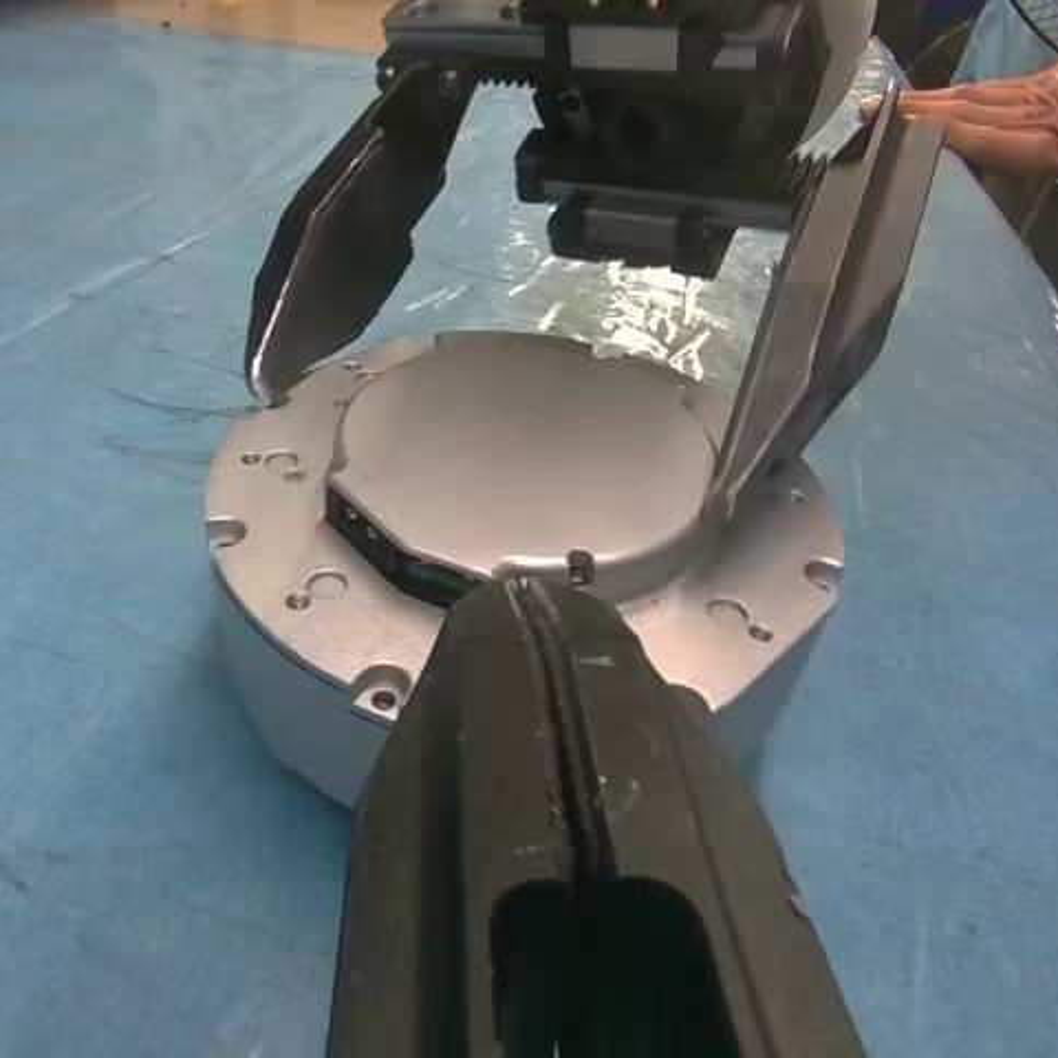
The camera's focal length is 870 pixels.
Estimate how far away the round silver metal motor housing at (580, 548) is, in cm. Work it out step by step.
Actual size ≈ 8.9 cm
Opposite edges: (221, 587), (836, 521)
Apparent size = sqrt((836 - 221)^2 + (587 - 521)^2) = 619 px
Depth = focal length * actual size / apparent size = 870 * 8.9 / 619 = 12.5 cm
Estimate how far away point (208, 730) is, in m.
0.137
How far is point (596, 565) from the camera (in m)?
0.114
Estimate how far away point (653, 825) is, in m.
0.061
